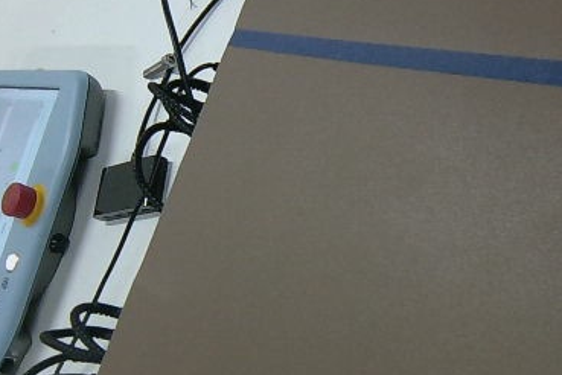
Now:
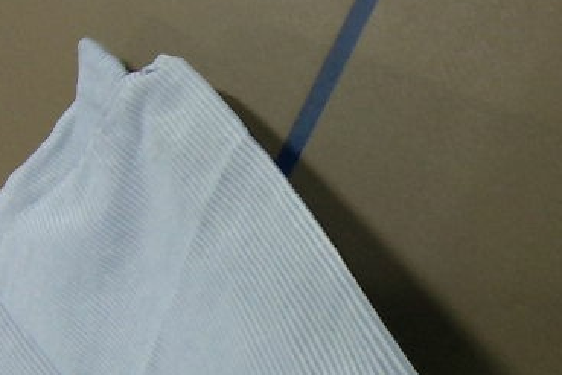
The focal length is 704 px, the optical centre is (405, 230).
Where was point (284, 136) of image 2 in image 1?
out of view
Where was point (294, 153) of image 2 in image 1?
out of view
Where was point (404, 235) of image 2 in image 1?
out of view
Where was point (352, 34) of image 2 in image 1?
out of view
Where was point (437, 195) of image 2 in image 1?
out of view
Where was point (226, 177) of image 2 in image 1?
out of view
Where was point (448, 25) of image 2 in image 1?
out of view
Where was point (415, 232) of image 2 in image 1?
out of view
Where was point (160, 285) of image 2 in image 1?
out of view
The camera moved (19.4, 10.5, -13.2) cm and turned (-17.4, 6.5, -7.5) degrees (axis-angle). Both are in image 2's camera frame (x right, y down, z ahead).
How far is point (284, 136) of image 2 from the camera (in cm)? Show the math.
Match in image 1: out of view, so can't triangulate
Depth by eye ≈ 30.2 cm
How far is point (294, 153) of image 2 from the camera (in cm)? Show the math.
Match in image 1: out of view, so can't triangulate
Depth by eye ≈ 29.9 cm
